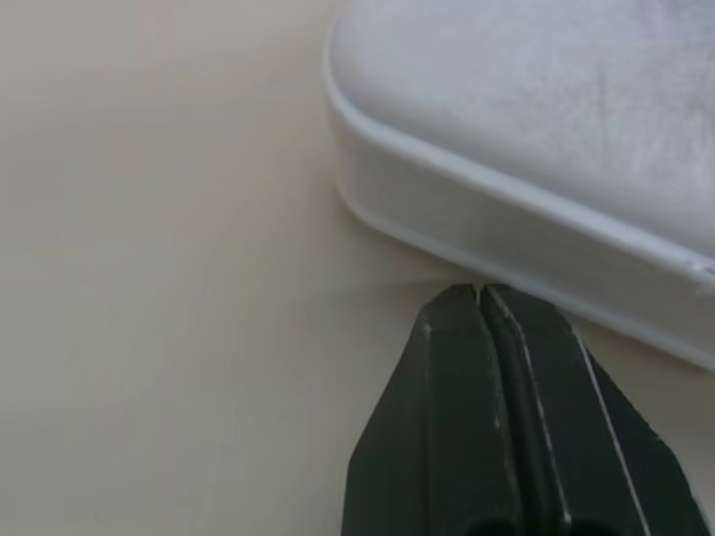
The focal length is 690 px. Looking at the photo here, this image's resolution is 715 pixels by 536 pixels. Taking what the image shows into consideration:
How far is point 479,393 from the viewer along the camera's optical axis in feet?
0.21

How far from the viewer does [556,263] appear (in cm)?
8.8

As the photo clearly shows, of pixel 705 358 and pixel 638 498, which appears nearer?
pixel 638 498

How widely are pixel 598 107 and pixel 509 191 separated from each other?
15 mm

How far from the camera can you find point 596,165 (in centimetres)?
7.7

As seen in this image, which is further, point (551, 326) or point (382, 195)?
point (382, 195)

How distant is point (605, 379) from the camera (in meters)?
0.07

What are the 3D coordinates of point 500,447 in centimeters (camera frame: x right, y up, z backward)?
(1.3, -1.6, -6.0)

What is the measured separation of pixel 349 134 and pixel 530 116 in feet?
0.07

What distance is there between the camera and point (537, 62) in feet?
0.28

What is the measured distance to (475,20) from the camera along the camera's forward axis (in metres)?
0.09

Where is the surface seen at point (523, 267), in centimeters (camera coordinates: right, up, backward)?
(2.3, 0.0, -9.3)

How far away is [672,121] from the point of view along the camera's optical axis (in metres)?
0.08

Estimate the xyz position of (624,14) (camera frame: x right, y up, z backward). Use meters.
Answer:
(0.035, 0.033, -0.087)

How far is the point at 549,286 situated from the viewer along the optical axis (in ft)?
0.31

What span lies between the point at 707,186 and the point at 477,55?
3.2 cm

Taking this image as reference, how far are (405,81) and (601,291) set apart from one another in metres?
0.04

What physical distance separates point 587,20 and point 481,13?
1.4cm

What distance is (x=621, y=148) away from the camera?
78mm
